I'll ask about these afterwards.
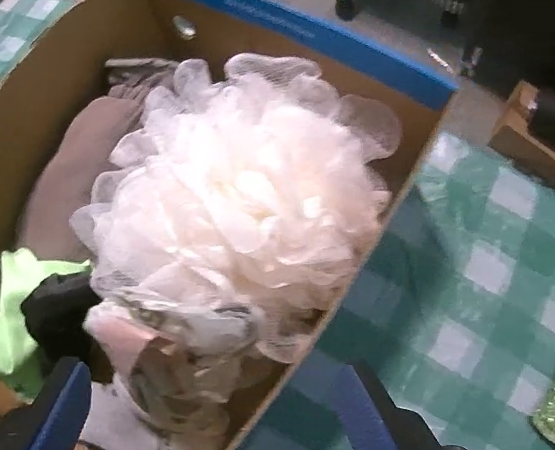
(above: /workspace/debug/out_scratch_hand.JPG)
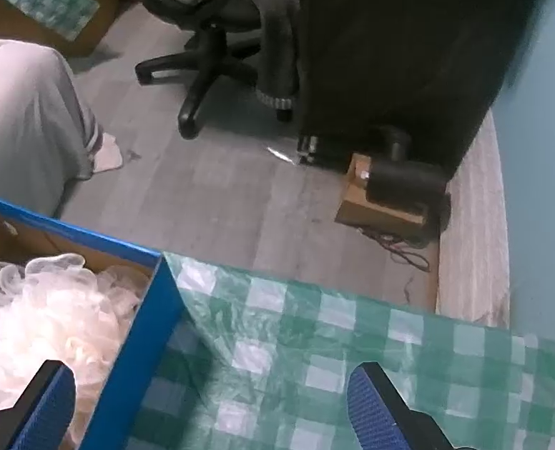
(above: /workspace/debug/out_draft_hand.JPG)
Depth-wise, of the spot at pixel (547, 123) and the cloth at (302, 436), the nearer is the cloth at (302, 436).
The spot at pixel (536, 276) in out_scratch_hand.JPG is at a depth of 27.4 cm.
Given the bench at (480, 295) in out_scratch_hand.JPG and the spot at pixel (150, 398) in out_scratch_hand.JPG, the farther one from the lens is the bench at (480, 295) in out_scratch_hand.JPG.
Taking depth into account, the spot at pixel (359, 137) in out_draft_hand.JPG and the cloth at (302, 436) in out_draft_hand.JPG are 98.1 cm apart.
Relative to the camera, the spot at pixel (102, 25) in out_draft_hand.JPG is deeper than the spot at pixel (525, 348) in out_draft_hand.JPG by 133.1 cm.
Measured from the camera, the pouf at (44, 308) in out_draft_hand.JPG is 28.8 cm away.
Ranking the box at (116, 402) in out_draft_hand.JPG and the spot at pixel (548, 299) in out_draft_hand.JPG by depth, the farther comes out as the spot at pixel (548, 299) in out_draft_hand.JPG.
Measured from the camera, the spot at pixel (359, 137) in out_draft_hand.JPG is 121.1 cm away.
